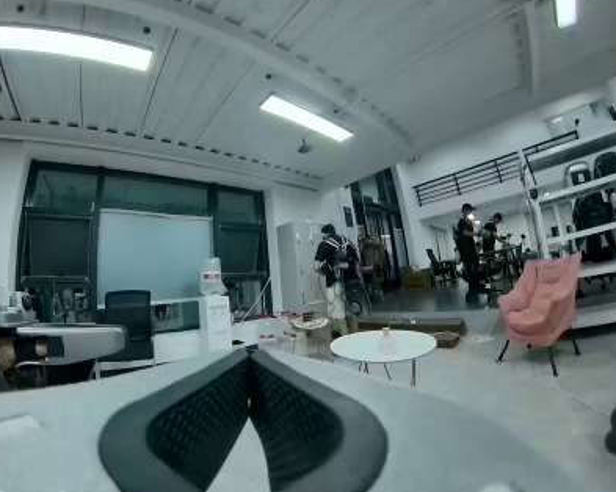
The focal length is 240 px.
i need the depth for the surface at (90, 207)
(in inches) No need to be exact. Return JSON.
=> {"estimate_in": 85}
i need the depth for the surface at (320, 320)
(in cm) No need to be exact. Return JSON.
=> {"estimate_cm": 276}
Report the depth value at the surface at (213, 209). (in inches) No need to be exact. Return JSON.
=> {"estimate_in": 135}
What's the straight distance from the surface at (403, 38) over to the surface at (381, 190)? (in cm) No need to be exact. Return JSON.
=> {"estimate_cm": 524}
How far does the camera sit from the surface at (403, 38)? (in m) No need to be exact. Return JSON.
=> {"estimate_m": 1.69}
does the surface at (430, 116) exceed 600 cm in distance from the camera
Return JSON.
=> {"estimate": false}
